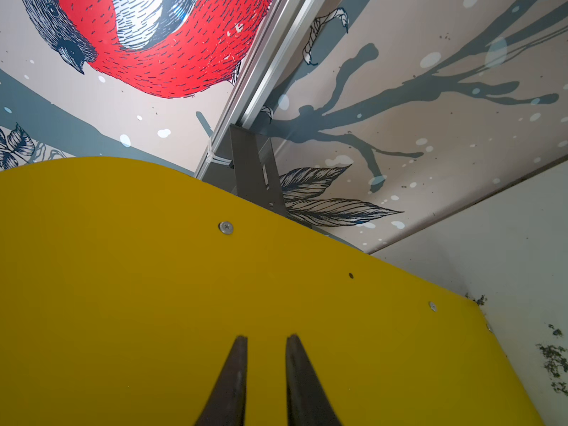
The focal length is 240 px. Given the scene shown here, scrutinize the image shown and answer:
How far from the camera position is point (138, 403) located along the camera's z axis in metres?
0.101

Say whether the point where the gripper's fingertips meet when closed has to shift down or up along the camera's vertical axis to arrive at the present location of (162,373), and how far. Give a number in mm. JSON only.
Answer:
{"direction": "down", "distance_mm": 23}

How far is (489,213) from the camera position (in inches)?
16.06

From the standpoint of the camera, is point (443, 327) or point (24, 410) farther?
point (443, 327)

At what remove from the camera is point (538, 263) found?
34.3cm

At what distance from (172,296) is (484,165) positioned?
0.470m

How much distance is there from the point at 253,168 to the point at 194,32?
0.523ft

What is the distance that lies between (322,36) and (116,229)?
0.271 m

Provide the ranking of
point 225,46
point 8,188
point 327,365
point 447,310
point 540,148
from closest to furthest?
point 8,188 < point 327,365 < point 225,46 < point 447,310 < point 540,148

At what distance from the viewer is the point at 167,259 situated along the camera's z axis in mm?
142

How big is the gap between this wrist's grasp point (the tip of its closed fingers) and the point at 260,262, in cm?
8.9

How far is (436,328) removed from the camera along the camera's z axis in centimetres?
27.8

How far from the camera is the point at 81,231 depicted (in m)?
0.124

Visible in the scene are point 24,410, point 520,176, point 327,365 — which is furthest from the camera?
point 520,176

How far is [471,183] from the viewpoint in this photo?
1.389 ft

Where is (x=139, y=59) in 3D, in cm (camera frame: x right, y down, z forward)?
(-18.2, -18.1, 28.4)

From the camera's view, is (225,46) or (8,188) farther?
(225,46)

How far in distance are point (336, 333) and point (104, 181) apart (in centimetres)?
19.4

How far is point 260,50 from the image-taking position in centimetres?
24.0

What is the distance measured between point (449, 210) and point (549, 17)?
0.282 metres

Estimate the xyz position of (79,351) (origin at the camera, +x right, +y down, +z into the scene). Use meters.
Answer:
(-0.090, 0.057, 0.099)

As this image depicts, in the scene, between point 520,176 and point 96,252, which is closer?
point 96,252

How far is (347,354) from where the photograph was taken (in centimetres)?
18.6

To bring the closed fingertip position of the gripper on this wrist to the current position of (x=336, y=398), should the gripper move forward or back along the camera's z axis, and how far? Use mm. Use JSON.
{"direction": "forward", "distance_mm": 66}

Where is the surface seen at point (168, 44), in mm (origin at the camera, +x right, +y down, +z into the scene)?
(-139, -188, 272)

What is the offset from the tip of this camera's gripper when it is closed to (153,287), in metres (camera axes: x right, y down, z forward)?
(-0.065, -0.010, 0.035)

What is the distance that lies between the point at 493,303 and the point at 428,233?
14.3 cm
